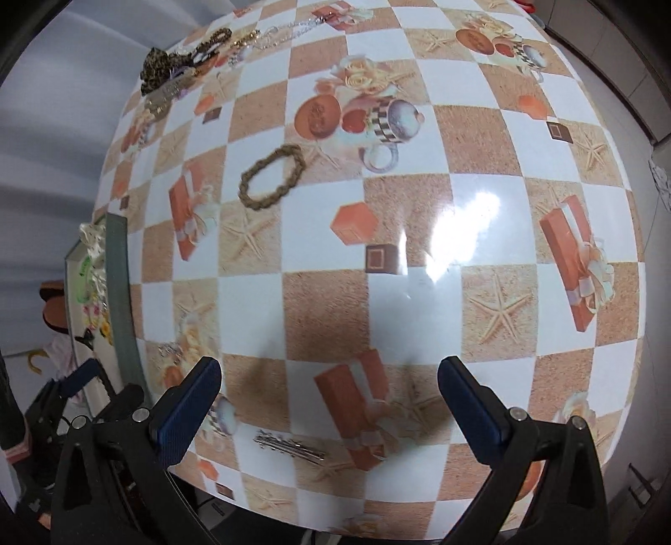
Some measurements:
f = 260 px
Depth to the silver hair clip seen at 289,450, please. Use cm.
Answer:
19 centimeters.
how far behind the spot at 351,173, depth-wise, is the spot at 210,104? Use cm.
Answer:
5 centimeters.
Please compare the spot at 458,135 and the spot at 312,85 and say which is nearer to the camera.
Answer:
The spot at 458,135.
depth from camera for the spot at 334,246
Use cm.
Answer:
18 centimeters.
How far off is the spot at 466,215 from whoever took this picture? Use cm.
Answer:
15 centimeters.
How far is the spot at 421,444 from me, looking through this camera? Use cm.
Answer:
16 centimeters.
